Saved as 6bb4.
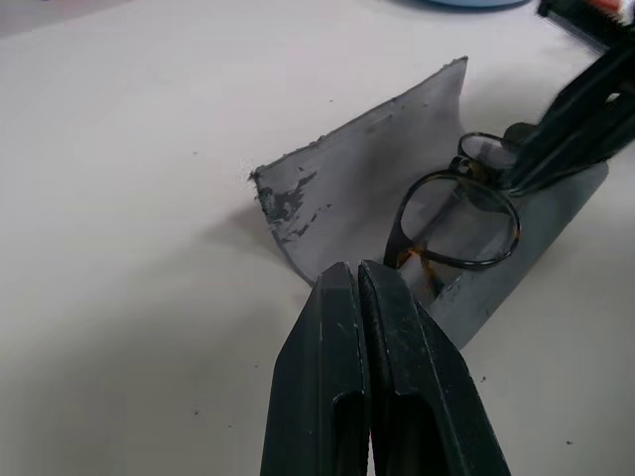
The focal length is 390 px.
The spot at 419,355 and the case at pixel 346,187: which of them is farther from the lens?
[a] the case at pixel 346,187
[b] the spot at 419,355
a
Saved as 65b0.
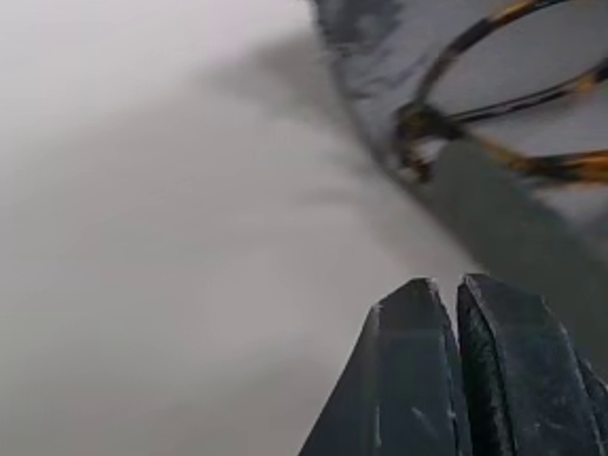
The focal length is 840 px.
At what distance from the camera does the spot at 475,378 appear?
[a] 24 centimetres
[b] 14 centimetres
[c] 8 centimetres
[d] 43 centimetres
c
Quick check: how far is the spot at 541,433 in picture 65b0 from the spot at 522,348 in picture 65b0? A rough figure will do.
1 centimetre
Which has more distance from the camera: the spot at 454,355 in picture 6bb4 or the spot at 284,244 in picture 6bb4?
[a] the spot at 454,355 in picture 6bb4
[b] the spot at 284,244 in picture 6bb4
b
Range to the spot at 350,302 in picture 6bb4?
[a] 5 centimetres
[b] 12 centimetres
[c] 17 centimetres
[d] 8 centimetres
d
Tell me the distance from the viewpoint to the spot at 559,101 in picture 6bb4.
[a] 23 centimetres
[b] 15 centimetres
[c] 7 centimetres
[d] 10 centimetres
b
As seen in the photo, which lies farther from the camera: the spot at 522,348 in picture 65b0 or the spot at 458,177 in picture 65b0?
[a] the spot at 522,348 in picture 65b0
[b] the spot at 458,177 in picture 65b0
b
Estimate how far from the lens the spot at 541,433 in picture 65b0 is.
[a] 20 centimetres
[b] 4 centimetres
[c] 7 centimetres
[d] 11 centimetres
c
